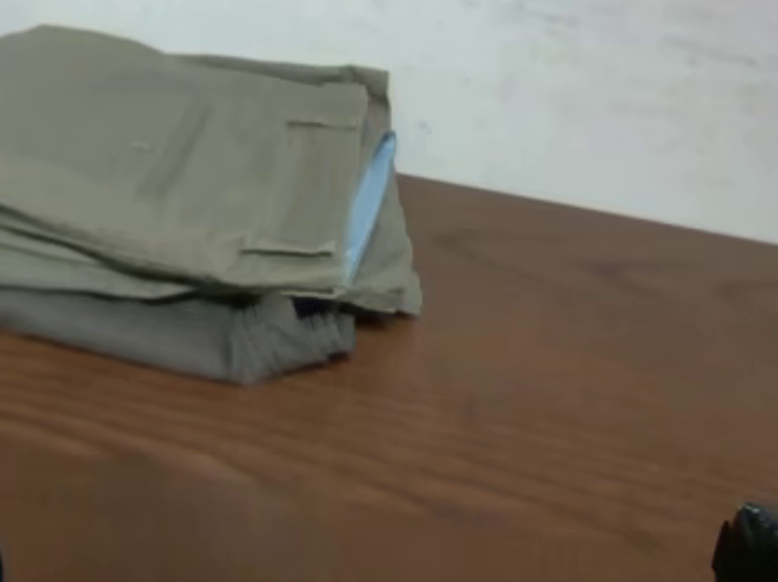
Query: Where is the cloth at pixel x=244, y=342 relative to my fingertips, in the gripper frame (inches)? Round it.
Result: left: 2in, then down: 5in, then forward: 10in
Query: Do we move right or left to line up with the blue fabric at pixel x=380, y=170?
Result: right
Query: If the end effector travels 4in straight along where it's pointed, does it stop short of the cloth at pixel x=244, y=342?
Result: yes
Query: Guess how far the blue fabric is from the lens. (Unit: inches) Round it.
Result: 19in
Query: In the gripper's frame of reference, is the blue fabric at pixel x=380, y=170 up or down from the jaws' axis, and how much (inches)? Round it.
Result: down: 3in
